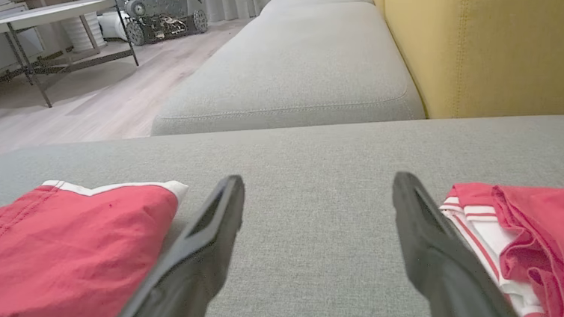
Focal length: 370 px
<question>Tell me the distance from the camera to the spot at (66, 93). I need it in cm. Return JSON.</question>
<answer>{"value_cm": 229.2}</answer>
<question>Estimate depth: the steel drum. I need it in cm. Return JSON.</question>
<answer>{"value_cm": null}</answer>
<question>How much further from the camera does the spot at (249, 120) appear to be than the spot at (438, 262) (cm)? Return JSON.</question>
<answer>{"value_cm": 64.2}</answer>
